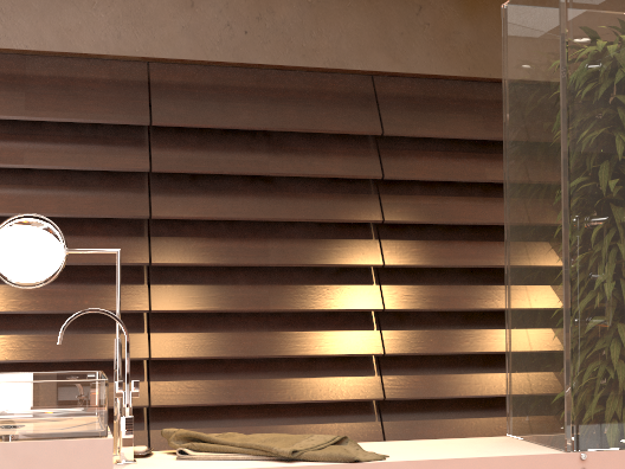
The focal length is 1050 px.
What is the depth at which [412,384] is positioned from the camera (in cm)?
450

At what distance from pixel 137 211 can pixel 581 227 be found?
2183mm

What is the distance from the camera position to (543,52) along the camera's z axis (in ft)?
8.75

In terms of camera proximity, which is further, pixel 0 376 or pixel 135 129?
pixel 135 129

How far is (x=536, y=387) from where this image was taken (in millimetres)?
2670

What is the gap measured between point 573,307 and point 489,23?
8.20 ft

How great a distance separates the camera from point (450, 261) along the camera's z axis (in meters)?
4.56

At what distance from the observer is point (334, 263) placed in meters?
4.43

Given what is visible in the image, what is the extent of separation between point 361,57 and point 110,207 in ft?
4.17

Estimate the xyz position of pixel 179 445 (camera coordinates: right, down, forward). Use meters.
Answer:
(-0.32, 0.51, 2.55)

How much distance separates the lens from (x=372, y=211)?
4.50 m

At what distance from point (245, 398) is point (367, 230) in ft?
2.94

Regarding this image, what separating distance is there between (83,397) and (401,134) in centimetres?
256

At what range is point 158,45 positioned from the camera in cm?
440

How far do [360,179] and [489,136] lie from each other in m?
0.61

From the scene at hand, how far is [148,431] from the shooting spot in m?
4.35

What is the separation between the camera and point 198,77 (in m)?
4.48

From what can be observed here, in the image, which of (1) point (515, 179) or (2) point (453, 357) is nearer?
(1) point (515, 179)

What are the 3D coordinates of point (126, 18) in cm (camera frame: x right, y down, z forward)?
(-76, -89, 438)

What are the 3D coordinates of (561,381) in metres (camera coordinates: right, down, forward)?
(0.61, 0.36, 2.54)

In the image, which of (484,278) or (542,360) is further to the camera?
(484,278)

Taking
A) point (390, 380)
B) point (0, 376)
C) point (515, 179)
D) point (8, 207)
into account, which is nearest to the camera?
point (0, 376)

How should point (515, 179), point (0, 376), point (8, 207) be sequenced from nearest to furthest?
point (0, 376) < point (515, 179) < point (8, 207)
